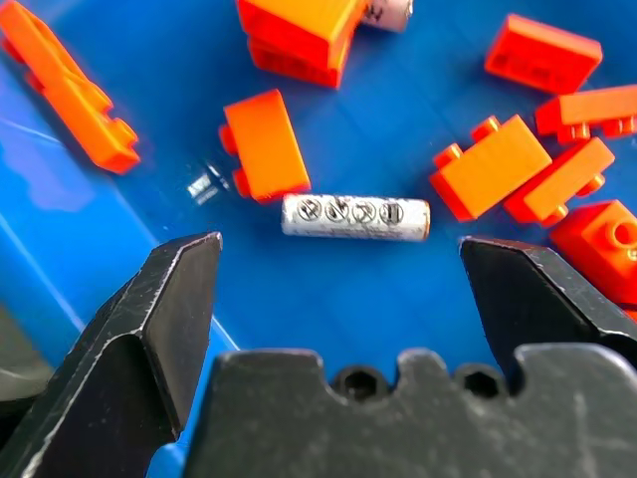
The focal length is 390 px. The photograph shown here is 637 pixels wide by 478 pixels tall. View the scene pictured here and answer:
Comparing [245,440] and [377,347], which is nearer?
[245,440]

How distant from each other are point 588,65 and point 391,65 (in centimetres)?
7.4

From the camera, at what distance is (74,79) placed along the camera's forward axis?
0.149 metres

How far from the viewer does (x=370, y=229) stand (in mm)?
145

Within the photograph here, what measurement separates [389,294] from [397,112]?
7.6cm

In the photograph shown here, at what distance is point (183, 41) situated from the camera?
16.6cm

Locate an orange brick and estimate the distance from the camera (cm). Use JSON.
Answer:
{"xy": [264, 146], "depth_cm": 14.7}

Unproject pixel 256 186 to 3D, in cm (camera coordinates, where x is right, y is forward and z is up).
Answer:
(-2.1, 14.6, 1.9)

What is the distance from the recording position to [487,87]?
165 mm

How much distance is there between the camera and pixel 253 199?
0.162 metres

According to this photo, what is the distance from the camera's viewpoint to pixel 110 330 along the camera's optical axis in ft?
0.198

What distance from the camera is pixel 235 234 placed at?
6.36 inches

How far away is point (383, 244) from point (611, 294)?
0.281ft

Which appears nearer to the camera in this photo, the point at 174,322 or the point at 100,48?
the point at 174,322

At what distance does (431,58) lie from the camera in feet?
0.546

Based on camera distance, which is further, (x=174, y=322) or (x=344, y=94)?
(x=344, y=94)

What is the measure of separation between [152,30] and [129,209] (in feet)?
0.254

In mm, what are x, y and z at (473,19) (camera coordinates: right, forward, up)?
(68, 165, 93)

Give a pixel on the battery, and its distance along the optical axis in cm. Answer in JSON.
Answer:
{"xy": [355, 218], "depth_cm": 14.5}
